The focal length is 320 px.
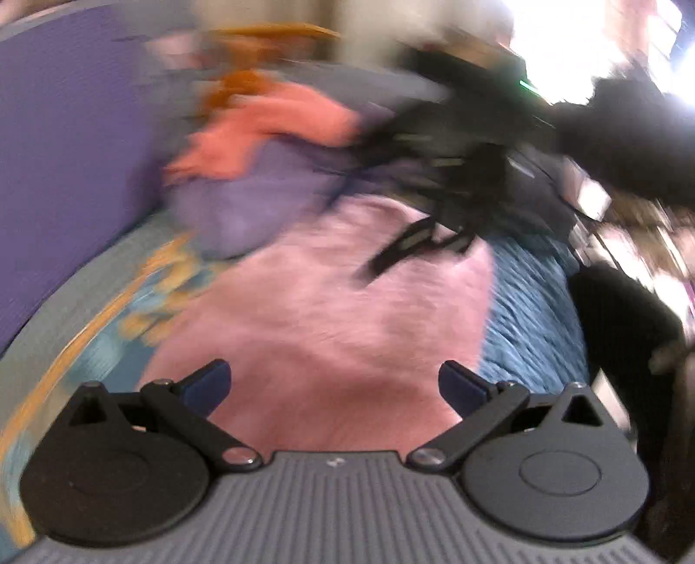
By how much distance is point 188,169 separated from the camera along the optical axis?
0.455 metres

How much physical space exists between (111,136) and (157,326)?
0.286 metres

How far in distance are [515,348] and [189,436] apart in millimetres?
369

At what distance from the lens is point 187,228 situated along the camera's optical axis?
1.506 feet

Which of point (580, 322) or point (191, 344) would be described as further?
point (580, 322)

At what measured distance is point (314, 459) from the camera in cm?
6.0

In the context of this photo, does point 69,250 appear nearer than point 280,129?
Yes

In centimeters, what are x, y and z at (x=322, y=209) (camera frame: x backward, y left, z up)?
(-43.8, 2.3, 10.6)

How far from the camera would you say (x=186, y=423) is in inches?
2.74

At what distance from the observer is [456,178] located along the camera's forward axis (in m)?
0.227

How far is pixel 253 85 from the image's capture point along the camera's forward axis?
0.486 m

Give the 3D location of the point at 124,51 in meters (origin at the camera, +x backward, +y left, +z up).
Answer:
(-0.296, 0.317, 0.346)

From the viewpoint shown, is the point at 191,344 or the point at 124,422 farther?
the point at 191,344

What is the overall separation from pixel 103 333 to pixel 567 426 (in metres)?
0.441

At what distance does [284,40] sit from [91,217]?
55.4cm

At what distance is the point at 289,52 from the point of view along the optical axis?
0.587 meters

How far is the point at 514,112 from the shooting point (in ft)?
0.583
